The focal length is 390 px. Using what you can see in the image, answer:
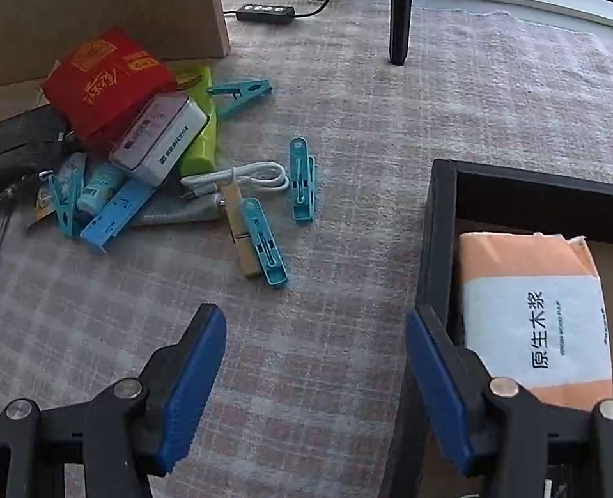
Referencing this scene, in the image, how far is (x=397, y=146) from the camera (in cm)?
27.5

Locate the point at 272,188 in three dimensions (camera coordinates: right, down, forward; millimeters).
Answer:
(-23, -41, 265)

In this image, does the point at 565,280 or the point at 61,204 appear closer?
the point at 565,280

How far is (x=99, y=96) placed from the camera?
10.71 inches

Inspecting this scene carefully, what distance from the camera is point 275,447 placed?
20.2 centimetres

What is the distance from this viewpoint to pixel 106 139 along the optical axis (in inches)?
11.06

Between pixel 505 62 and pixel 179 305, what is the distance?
34.2 centimetres

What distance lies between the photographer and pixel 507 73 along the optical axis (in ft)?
0.961

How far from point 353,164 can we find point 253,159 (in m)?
0.075

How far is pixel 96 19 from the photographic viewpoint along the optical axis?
329mm

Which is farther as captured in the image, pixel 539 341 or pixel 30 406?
pixel 539 341

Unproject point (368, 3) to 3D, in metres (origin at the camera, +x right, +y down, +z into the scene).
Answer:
(0.067, -0.264, 0.363)

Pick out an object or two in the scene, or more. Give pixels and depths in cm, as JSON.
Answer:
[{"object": "black container", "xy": [601, 199], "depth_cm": 18.7}, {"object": "power strip", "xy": [266, 14], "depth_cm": 35.8}, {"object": "orange tissue pack", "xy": [531, 314], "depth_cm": 16.2}]

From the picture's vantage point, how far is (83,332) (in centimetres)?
24.6

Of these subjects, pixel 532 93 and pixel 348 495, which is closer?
pixel 348 495

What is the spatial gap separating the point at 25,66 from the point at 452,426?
599mm

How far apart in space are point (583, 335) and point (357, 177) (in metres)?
0.179

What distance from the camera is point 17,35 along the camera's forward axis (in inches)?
13.87
